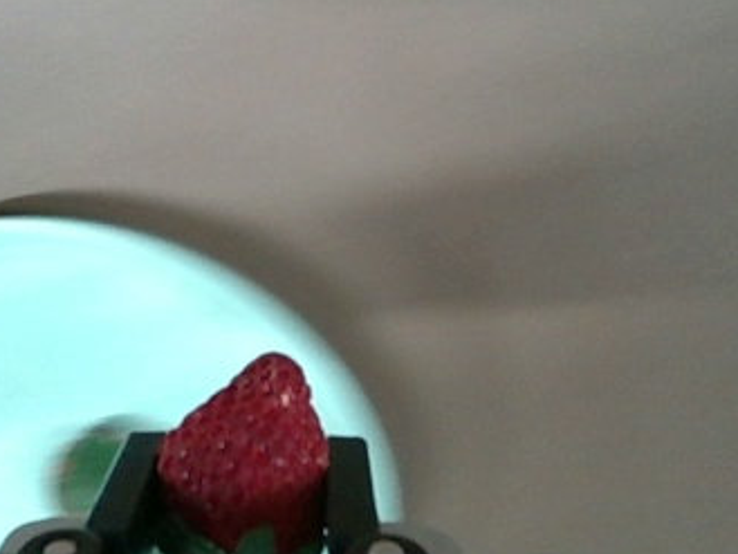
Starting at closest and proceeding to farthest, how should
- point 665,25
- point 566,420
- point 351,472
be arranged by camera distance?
1. point 351,472
2. point 665,25
3. point 566,420

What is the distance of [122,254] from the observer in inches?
9.64

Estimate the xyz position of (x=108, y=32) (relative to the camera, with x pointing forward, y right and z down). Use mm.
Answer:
(224, -70, -66)

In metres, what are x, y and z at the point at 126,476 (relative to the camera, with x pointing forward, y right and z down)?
(0.144, -0.040, 0.033)

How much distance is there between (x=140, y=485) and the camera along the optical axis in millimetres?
142

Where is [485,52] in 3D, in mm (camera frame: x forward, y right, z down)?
(230, 31, -60)

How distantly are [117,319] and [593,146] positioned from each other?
0.146m

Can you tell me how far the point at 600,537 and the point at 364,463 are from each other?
17.7cm

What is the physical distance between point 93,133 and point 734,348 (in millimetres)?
200

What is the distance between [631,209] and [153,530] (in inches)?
6.40

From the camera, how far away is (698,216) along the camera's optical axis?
25.3cm

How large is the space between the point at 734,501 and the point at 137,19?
9.44 inches

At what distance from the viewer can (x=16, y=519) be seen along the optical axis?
29.1 centimetres

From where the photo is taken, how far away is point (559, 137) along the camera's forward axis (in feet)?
0.792

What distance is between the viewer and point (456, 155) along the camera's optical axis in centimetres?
24.3

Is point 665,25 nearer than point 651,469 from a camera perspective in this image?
Yes

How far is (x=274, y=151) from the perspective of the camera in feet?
0.788

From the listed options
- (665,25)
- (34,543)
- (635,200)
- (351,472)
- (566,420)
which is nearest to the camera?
(34,543)

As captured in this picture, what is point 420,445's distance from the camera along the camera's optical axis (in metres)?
0.286

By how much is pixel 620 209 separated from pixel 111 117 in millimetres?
146

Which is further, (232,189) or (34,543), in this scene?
(232,189)

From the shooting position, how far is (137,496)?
5.46 inches

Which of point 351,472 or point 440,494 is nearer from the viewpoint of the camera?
point 351,472
